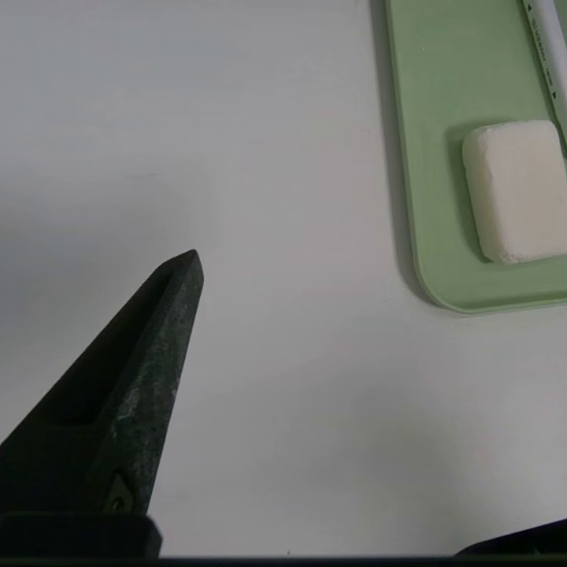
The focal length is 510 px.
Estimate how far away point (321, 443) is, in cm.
28.9
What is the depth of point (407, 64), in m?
0.320
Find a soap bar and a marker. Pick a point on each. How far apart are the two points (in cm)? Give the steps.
Soap bar: pixel (513, 162), depth ~ 30.6 cm
Marker: pixel (566, 115), depth ~ 33.8 cm
Difference across the image ~ 6.1 cm
Depth difference = 33.8 - 30.6 = 3.2 cm
Distance = sqrt(difference across the image**2 + depth difference**2) = sqrt(6.1**2 + 3.2**2) = 6.9 cm
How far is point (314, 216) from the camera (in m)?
0.298
